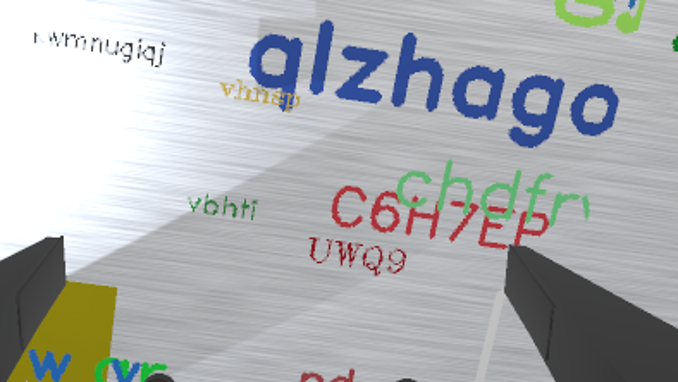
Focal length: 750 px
With respect to the gripper, is point (326,262) located on the left or on the right?
=> right
What distance lies between point (314,360) and the tips of the gripper in centimeters? Number only.
=> 14.8
how far do I still have to push forward to be even with point (326,262)
Give it in centimeters. Number only.
=> 11.4
